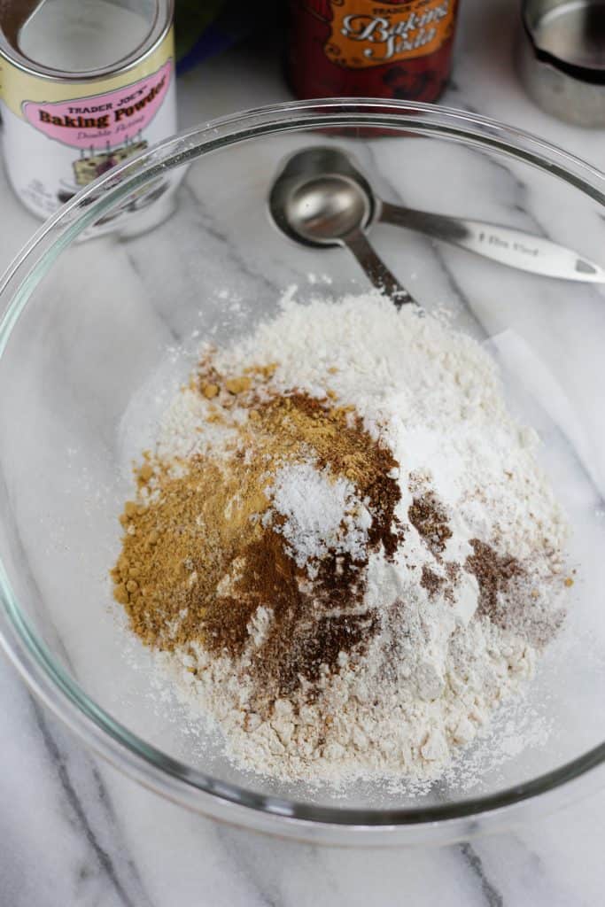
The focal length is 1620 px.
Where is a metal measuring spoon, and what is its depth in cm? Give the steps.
Location: (331, 219)
Edges: (282, 172), (413, 300)
Apparent size = √((413 - 282)² + (300 - 172)²) = 183 px
Physical size ≈ 6.6 cm
Distance from the camera = focal length × physical size / apparent size = 1620 × 6.6 / 183 = 58.4 cm
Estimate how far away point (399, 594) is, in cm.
49.1
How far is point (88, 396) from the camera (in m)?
0.559
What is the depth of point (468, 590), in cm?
50.1
